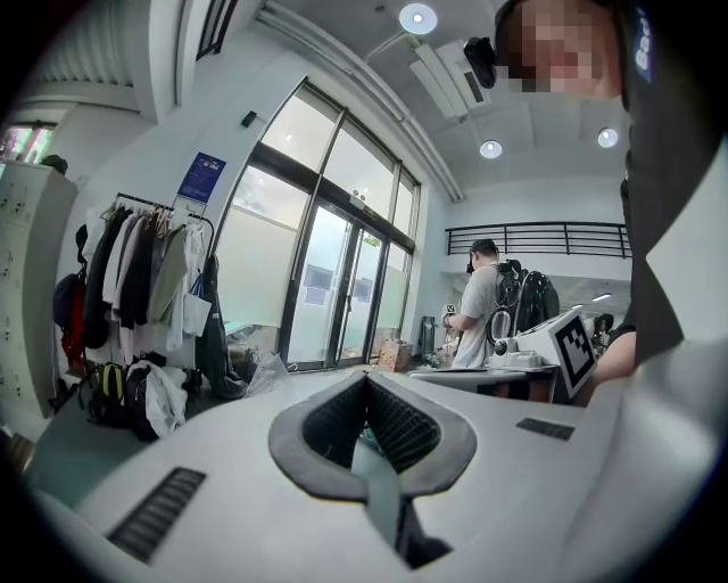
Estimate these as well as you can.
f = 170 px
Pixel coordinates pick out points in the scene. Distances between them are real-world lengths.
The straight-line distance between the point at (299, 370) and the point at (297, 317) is 2.5 ft.
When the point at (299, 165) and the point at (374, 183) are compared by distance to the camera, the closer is the point at (299, 165).
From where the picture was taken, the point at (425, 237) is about 12.4 ft away.
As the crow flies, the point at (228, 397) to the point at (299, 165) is 9.0 ft.
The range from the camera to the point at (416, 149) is 10.5 ft.
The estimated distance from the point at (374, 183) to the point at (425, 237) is 5.5 ft.
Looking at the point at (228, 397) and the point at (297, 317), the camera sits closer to the point at (228, 397).
